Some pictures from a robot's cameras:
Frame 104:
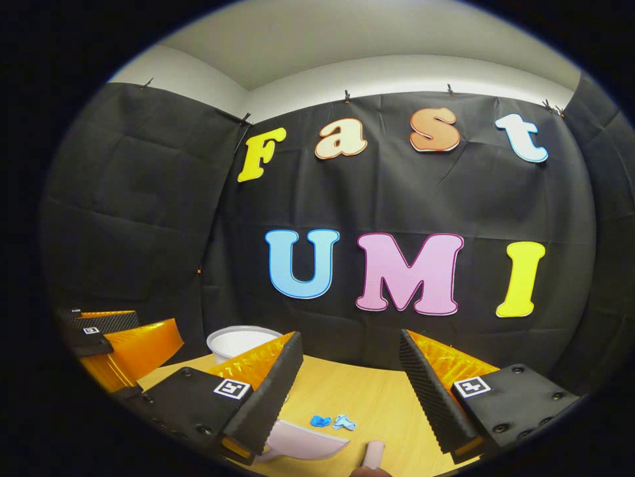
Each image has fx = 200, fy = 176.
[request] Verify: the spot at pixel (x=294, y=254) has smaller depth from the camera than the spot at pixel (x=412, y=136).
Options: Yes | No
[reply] No
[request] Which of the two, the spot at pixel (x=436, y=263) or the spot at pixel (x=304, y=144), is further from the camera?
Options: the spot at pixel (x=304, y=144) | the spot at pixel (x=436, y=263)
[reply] the spot at pixel (x=304, y=144)
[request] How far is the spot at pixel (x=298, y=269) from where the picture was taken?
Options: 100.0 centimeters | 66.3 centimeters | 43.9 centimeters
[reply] 66.3 centimeters
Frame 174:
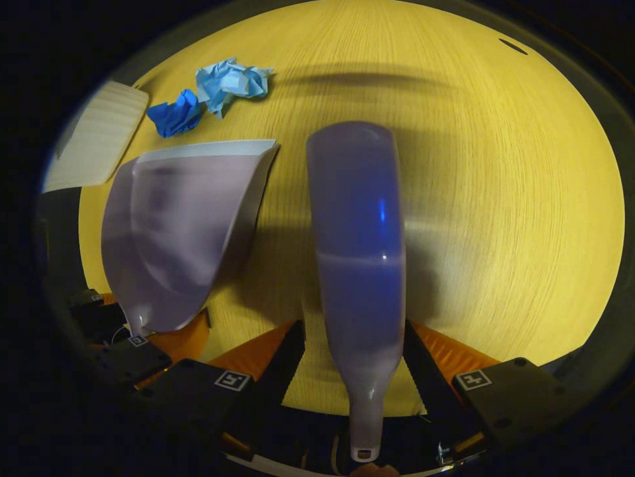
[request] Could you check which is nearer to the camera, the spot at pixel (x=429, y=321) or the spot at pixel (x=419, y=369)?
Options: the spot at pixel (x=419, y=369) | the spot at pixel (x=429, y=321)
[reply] the spot at pixel (x=419, y=369)
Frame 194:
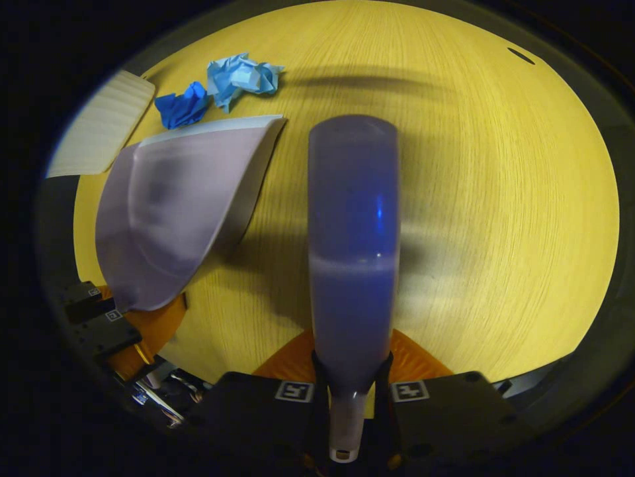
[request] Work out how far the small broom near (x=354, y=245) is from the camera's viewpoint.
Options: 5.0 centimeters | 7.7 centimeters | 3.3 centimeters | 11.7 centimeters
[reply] 7.7 centimeters
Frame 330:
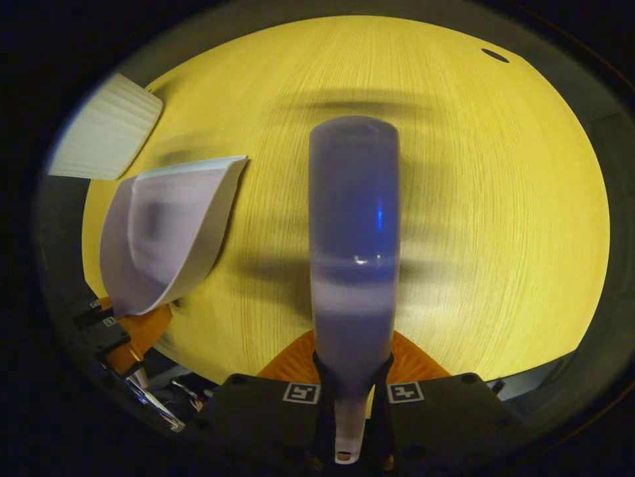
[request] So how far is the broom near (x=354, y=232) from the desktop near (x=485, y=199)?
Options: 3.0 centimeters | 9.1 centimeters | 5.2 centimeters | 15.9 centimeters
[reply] 15.9 centimeters
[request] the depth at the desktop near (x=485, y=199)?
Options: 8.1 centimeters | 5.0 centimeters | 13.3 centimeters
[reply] 13.3 centimeters
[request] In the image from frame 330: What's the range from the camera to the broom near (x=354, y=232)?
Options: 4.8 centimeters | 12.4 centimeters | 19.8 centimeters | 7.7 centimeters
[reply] 7.7 centimeters
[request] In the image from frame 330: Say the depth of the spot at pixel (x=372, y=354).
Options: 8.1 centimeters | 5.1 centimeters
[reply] 8.1 centimeters
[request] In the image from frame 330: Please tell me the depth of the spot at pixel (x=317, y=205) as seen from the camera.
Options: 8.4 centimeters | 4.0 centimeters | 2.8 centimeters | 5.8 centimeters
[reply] 8.4 centimeters
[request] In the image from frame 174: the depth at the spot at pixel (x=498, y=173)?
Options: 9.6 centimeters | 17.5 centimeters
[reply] 9.6 centimeters
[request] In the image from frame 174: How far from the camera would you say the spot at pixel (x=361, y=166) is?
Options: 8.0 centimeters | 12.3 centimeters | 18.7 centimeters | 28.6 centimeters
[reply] 8.0 centimeters
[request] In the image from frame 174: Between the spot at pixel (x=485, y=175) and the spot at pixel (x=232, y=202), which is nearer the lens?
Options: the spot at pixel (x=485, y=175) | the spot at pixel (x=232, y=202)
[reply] the spot at pixel (x=485, y=175)
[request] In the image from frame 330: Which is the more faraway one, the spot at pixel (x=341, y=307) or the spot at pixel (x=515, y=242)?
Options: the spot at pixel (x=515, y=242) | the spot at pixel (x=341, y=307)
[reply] the spot at pixel (x=515, y=242)
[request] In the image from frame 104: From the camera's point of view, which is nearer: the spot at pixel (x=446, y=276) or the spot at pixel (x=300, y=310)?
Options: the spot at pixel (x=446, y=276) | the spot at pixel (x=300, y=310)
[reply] the spot at pixel (x=446, y=276)
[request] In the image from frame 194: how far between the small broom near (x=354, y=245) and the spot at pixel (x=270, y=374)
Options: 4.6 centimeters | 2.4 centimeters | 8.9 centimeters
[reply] 8.9 centimeters
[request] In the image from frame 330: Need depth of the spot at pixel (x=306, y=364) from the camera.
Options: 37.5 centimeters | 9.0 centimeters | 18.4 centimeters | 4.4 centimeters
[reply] 9.0 centimeters
